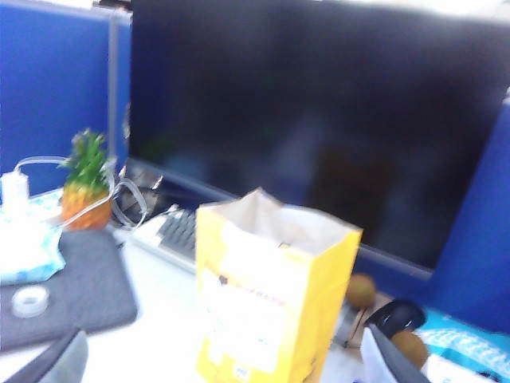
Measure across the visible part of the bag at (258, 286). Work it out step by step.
Actual size ≈ 18.1 cm
Edges: (198, 286), (347, 286)
Apparent size = 347 - 198 = 149 px
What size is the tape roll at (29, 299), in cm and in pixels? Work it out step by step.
Actual size ≈ 4.9 cm
Edges: (30, 286), (30, 317)
Apparent size = 317 - 286 = 31 px
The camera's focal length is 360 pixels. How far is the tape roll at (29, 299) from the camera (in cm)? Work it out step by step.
Distance = focal length × actual size / apparent size = 360 × 4.9 / 31 = 56.9 cm
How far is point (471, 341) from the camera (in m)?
0.566
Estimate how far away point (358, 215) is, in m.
0.575
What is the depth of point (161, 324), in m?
0.604
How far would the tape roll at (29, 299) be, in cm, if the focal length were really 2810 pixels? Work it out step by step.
Distance = focal length × actual size / apparent size = 2810 × 4.9 / 31 = 444.2 cm
